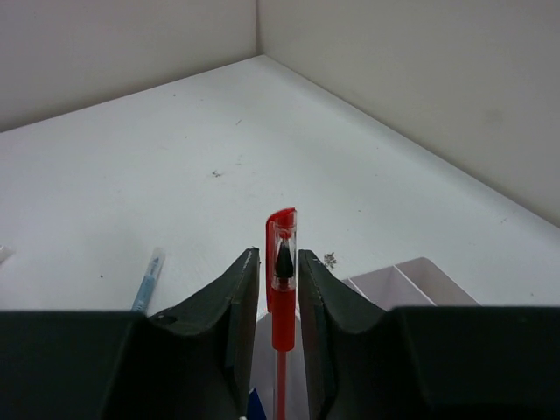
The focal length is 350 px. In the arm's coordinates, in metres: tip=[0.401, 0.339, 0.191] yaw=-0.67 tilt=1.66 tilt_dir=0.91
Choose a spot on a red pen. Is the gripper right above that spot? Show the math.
Red pen: pixel (282, 324)
Where the gripper would land: (277, 256)
Gap right in the picture ~ 0.003 m
Gap up in the picture ~ -0.026 m
Picture right, in the arm's axes = (cos(yaw), sin(yaw)) = (cos(-0.67), sin(-0.67)) = (0.784, -0.621)
Picture up, in the arm's axes = (-sin(yaw), cos(yaw)) = (0.621, 0.784)
Move = gap right * picture right + gap up * picture up = 0.003 * (0.784, -0.621) + (-0.026) * (0.621, 0.784) = (-0.014, -0.022) m
New position = tip + move = (0.401, 0.339) + (-0.014, -0.022) = (0.387, 0.317) m
Distance to move = sqrt((-0.014)**2 + (-0.022)**2) = 0.026 m
Lined up (within 0.02 m)? 0.026 >= 0.02, so no
